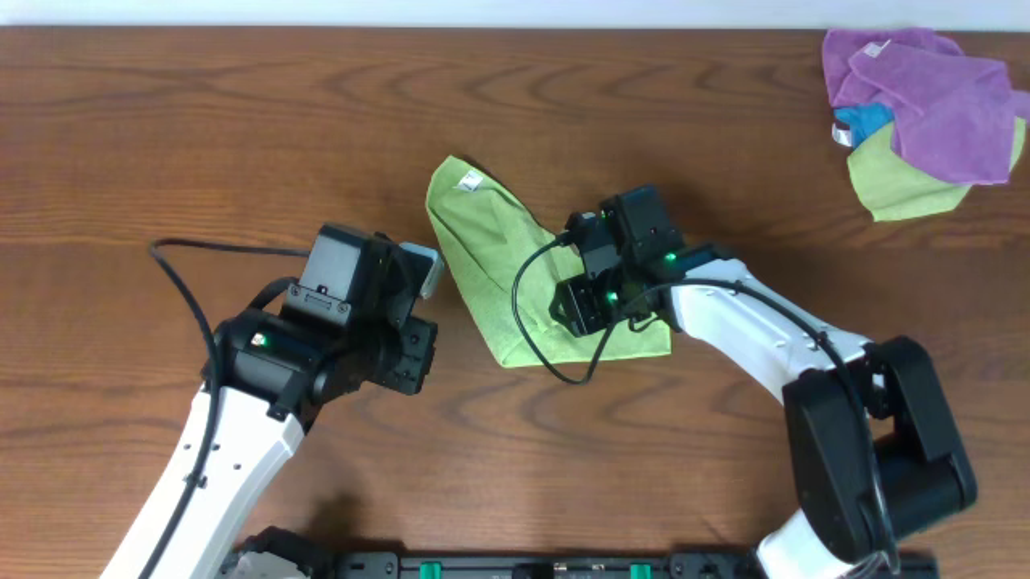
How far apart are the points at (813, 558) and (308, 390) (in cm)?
40.8
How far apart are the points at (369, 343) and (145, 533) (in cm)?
21.8
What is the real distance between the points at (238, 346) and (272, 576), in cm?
26.5
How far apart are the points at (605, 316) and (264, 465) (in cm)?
43.4
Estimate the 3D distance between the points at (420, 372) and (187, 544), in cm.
25.5
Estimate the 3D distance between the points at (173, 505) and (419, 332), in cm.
26.0
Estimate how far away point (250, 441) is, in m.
0.454
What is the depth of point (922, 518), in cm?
45.9
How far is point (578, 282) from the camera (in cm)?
79.9
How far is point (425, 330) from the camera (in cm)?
64.3
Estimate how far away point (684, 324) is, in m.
0.635
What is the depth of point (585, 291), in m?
0.801
